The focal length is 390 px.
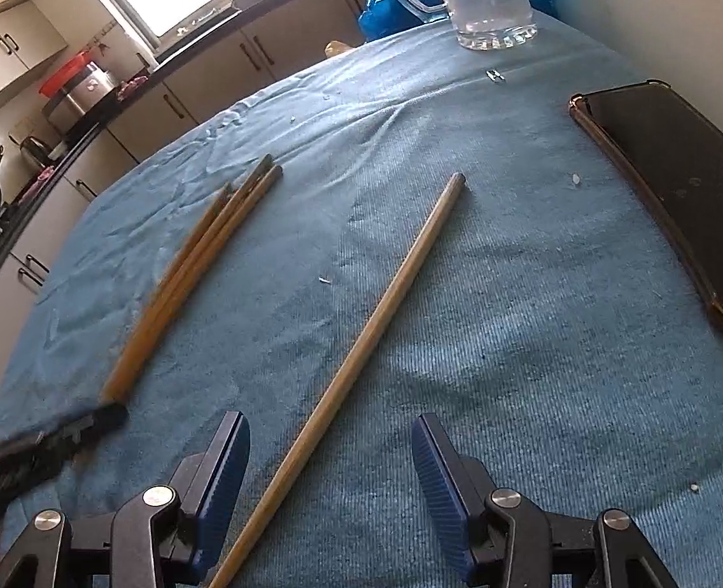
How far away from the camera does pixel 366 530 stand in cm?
11.3

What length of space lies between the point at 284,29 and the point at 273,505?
1.42 m

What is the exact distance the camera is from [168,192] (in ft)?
1.19

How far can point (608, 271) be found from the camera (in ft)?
0.44

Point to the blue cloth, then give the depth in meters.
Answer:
[527, 358], 0.129 meters

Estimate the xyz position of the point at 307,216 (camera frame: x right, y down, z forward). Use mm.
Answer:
(-32, -46, 229)

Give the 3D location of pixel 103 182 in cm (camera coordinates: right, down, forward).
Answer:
(-99.2, -45.7, 124.1)

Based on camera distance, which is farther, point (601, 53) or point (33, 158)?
point (33, 158)

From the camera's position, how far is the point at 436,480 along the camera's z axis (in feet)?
0.29

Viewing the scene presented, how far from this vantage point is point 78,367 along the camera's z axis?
24.6 cm

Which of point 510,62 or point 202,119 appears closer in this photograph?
point 510,62

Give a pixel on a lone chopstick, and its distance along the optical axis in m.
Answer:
(343,383), 0.148 m

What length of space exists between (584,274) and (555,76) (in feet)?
0.60

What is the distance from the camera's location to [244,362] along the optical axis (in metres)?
0.18

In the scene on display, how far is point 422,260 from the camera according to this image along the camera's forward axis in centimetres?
17.3

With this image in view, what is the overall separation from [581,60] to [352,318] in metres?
0.27

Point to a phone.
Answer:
[699, 205]

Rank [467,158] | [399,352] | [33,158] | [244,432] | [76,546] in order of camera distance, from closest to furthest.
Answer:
1. [76,546]
2. [244,432]
3. [399,352]
4. [467,158]
5. [33,158]

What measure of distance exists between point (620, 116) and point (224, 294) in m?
0.26

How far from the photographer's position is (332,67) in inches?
15.49
